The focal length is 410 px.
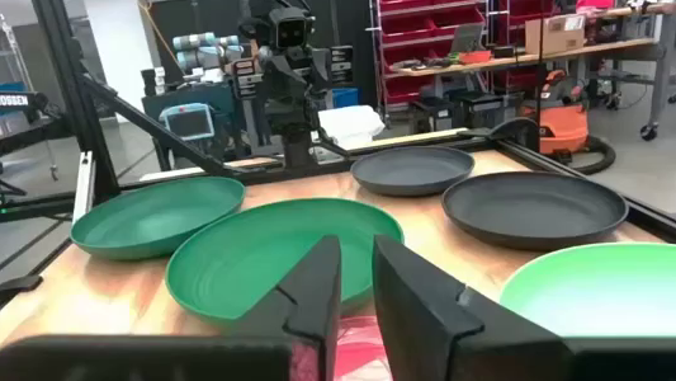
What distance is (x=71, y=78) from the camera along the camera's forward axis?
2.103 feet

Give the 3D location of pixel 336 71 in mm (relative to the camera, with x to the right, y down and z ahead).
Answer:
(-3, -186, 637)

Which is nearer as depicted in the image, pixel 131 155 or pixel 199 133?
pixel 199 133

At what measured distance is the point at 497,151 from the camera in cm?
75.5

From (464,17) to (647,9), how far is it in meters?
1.341

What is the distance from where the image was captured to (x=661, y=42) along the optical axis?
10.992ft

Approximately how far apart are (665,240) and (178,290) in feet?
1.604

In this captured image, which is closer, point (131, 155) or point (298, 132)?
point (298, 132)

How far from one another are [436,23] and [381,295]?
13.101 ft

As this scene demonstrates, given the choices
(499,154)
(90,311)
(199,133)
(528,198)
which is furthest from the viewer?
(199,133)

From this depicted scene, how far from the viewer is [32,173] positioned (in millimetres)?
3216

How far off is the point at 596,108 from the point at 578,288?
4757 mm

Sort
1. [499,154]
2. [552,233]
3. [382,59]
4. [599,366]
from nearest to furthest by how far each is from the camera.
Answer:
[599,366], [552,233], [499,154], [382,59]

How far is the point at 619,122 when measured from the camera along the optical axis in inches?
149.72

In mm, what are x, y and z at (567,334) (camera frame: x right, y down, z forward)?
(166, 104, 308)

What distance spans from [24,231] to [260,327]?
389.8 centimetres

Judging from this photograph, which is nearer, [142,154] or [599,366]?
[599,366]

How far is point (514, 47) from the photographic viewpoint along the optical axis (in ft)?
10.624

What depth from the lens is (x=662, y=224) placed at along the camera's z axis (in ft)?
1.430

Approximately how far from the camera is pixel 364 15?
3.797 meters

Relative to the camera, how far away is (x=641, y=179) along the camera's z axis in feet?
8.740

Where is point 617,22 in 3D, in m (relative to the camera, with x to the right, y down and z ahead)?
(2.286, -1.382, 3.433)

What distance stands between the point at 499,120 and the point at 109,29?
153.06 inches
